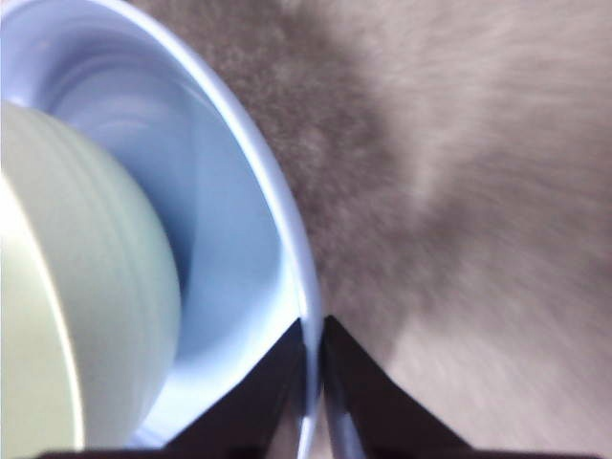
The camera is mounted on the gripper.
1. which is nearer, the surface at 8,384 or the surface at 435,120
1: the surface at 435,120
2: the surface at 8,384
1
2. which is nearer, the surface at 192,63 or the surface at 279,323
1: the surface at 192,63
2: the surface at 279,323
1
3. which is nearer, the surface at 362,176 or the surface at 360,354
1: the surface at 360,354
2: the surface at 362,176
1
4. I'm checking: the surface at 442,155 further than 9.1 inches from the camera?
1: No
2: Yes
1
